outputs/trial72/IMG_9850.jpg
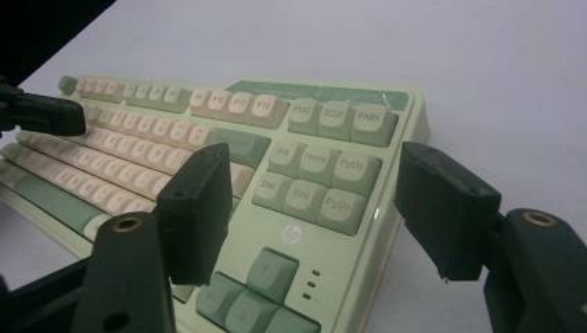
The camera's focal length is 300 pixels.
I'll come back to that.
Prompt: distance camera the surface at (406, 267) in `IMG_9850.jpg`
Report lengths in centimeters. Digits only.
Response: 14.1

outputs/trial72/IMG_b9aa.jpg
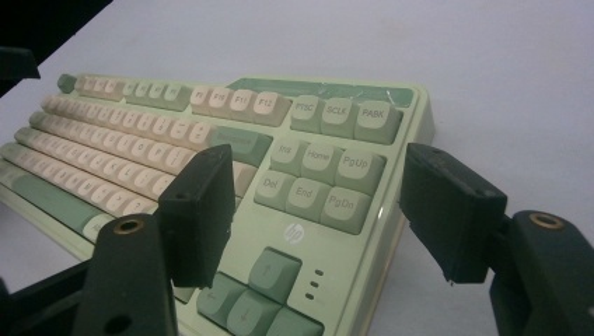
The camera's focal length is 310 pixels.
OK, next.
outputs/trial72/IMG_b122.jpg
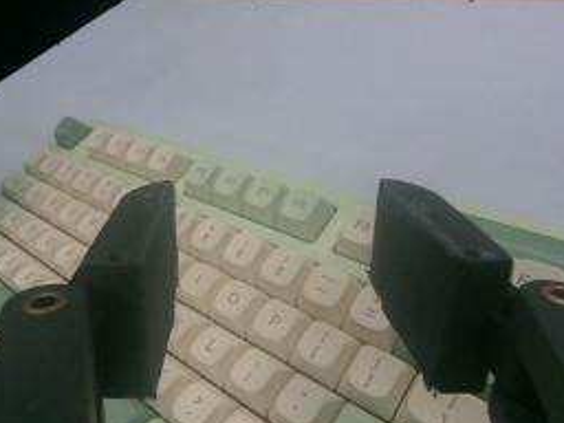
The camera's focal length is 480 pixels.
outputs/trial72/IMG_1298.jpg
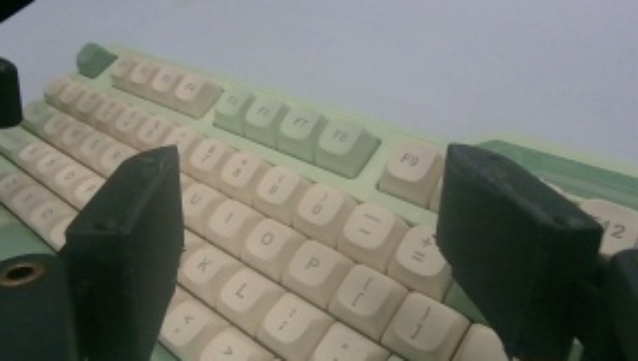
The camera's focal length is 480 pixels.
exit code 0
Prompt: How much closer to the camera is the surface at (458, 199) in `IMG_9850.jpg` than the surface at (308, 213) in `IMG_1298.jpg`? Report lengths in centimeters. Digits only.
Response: 8.8

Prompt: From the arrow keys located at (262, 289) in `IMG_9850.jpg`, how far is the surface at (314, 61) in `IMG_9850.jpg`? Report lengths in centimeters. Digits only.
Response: 18.7

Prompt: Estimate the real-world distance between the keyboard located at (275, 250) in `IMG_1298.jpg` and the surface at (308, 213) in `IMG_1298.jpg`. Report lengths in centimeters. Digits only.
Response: 1.6

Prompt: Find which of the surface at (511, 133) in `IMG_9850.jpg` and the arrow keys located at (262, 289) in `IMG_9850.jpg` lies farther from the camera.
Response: surface at (511, 133) in `IMG_9850.jpg`

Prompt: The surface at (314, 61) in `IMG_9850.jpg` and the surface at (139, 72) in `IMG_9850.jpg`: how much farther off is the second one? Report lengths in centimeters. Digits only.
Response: 10.3

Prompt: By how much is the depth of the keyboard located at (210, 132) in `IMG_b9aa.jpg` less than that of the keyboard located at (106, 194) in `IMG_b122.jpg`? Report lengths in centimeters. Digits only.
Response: 5.0

